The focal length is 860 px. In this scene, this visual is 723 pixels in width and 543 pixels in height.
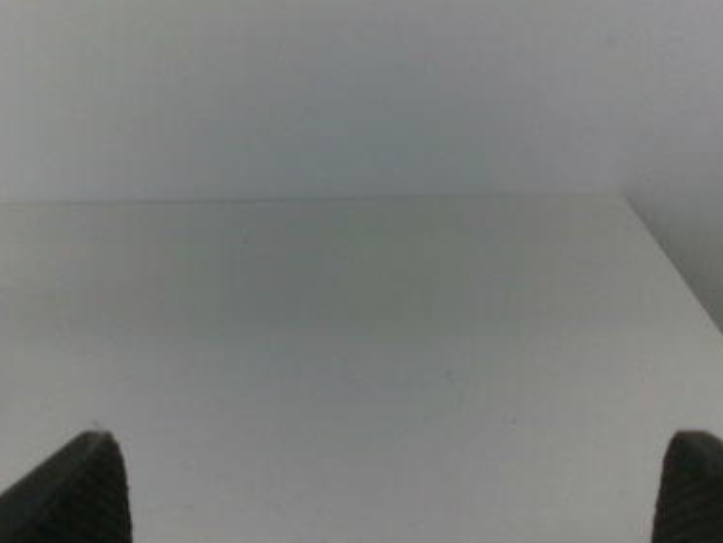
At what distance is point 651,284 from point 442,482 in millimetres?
226

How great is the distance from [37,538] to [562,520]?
0.969 feet

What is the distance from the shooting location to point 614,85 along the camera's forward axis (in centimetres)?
60.9

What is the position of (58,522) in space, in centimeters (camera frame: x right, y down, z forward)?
(-3.3, 2.7, 9.2)

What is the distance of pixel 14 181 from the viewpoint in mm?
628

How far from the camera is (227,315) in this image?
0.496 metres

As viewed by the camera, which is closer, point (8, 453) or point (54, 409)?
point (8, 453)

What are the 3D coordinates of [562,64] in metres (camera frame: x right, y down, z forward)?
(0.138, -0.142, 0.600)

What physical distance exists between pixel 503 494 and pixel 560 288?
0.190 m

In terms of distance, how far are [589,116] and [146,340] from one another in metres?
0.348

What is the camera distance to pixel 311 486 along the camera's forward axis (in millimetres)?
367

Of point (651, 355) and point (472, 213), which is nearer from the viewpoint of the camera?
point (651, 355)

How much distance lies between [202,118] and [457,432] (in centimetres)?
31.9

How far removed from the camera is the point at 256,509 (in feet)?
1.164

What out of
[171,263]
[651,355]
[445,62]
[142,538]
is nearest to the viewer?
[142,538]

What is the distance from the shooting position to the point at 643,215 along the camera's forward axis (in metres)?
0.656

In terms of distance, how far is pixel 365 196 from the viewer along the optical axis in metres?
0.642

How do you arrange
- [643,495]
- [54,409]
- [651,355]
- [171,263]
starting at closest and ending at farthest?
[643,495]
[54,409]
[651,355]
[171,263]

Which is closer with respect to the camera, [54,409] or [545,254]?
[54,409]

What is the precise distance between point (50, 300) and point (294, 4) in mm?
248

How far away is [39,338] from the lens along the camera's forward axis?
472 millimetres

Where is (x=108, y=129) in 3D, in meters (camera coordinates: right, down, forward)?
(-0.180, -0.101, 0.611)

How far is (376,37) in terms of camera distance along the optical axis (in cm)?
58.7
